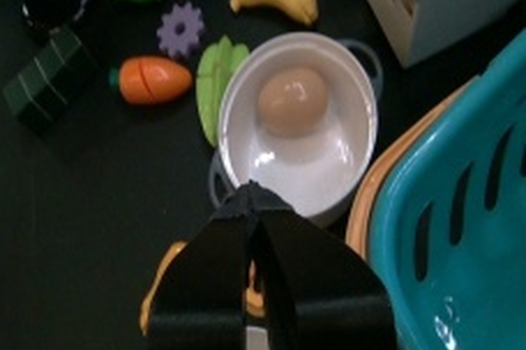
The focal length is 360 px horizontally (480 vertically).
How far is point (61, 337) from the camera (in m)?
0.313
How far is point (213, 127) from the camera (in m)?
0.325
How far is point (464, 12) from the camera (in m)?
0.296
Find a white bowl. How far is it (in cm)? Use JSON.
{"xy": [317, 173], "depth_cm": 29.6}
